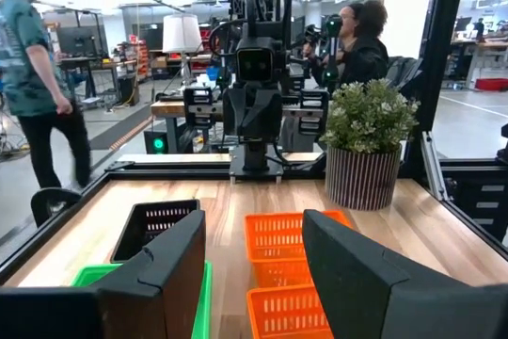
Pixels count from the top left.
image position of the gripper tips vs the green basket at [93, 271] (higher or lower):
higher
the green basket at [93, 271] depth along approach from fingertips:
0.21 metres
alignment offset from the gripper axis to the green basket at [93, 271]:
left by 0.18 metres, down by 0.19 metres
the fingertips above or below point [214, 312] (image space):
above
